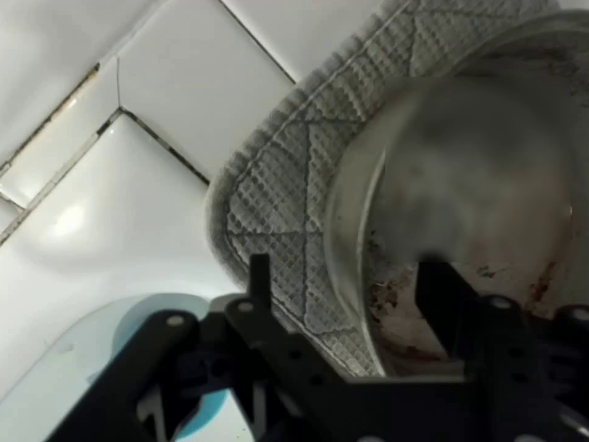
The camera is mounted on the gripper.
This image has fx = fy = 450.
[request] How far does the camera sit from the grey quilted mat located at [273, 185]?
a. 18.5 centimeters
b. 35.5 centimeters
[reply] a
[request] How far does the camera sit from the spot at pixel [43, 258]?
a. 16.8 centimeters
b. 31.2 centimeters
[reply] a
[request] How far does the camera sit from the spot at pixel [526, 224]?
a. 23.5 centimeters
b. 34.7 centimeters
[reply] a
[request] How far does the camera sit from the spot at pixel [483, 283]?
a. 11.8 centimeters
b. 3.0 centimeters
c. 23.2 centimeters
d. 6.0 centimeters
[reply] c
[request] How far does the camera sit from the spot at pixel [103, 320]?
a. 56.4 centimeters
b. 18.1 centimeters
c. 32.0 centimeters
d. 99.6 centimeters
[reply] b
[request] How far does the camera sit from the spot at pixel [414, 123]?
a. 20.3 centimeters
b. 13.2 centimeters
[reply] a
